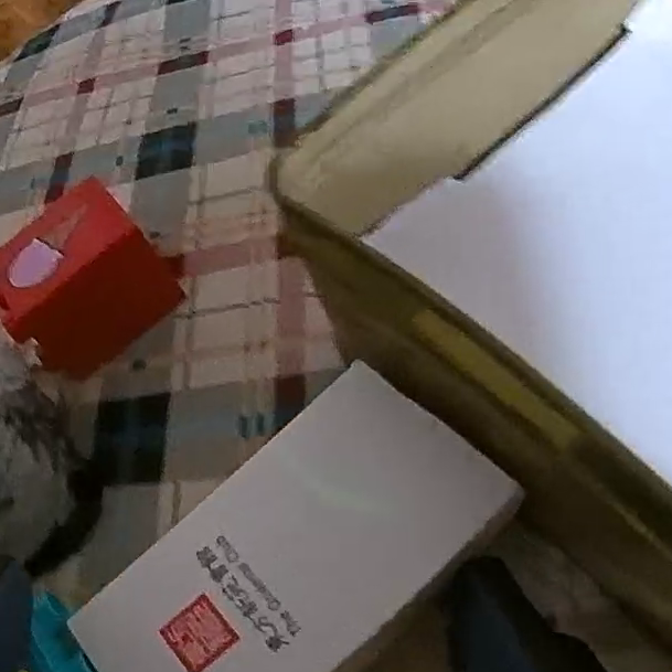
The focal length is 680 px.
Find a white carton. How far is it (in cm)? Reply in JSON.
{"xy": [265, 598], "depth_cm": 10.9}
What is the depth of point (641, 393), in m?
0.119
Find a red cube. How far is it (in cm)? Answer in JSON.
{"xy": [81, 279], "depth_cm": 16.3}
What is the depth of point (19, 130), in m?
0.255
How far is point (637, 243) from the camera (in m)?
0.135
